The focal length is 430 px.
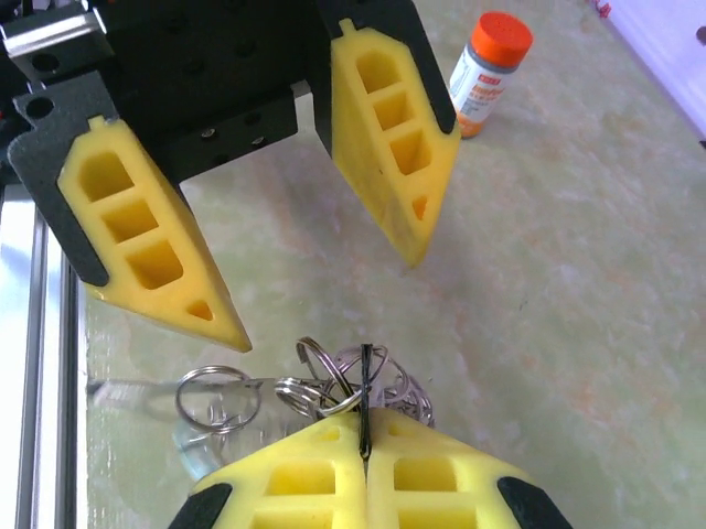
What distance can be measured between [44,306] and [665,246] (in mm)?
558

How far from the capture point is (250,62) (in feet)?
0.43

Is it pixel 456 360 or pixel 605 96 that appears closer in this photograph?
pixel 456 360

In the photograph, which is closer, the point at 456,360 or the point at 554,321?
the point at 456,360

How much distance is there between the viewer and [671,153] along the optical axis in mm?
526

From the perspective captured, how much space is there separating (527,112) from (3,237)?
0.52 meters

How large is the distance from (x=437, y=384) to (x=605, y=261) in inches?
8.85

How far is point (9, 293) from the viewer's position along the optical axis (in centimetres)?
28.6

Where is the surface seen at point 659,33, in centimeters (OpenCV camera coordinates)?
(43.3, -33.2, 60.8)

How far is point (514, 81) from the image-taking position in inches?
20.79

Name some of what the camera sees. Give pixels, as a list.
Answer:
- key (365, 380)

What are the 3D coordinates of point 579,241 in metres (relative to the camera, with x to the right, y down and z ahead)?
(0.220, -0.023, 0.420)

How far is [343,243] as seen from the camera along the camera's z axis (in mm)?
360

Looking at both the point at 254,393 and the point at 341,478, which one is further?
the point at 254,393

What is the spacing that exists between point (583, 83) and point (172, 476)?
2.062ft

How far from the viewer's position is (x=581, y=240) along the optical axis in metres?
0.42

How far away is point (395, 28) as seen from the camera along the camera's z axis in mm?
116

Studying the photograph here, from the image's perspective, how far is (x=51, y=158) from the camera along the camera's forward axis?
0.10 meters
